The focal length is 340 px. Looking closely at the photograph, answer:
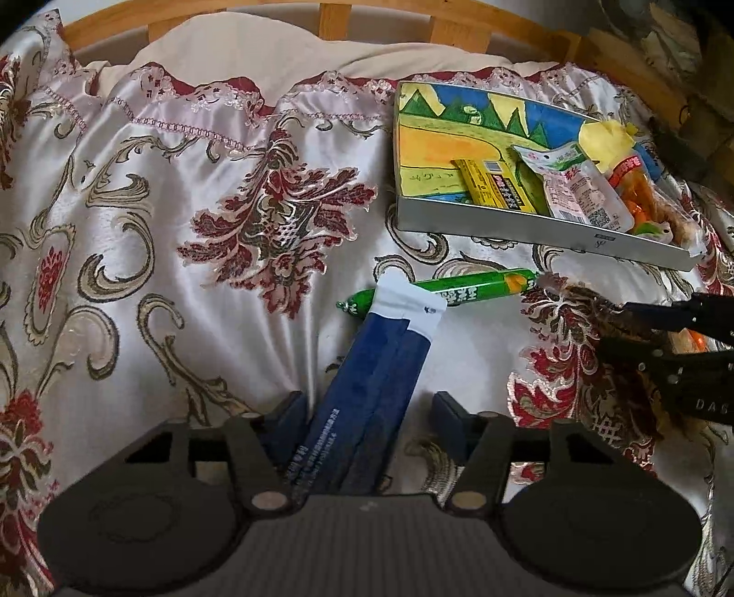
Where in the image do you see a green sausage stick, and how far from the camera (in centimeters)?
[464, 287], 21.6 centimeters

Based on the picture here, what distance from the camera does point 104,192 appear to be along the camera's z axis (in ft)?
0.564

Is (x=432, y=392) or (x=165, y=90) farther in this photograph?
(x=165, y=90)

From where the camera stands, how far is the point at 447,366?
7.05 inches

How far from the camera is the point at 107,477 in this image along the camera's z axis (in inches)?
2.10

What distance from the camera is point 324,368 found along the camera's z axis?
0.170 metres

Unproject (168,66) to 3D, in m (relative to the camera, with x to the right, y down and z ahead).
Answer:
(-0.232, -0.290, 0.256)

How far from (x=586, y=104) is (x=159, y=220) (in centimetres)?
60.6

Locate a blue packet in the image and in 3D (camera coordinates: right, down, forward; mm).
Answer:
[367, 391], at (-1, 31, 144)

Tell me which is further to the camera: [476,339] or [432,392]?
[476,339]

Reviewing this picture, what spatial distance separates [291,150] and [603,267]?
0.292m

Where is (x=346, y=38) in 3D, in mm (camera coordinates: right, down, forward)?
(-37, -431, 392)

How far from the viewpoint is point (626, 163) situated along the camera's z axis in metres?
0.253

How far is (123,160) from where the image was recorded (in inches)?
7.72

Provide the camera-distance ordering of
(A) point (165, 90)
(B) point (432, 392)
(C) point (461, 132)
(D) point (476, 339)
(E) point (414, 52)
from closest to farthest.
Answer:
(B) point (432, 392)
(D) point (476, 339)
(A) point (165, 90)
(C) point (461, 132)
(E) point (414, 52)

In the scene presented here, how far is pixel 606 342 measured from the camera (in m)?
0.186

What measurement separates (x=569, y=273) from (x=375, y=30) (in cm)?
47.3

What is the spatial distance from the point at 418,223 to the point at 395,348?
130 millimetres

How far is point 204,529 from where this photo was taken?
0.047m

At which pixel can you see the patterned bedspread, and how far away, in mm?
(183, 229), 215 mm
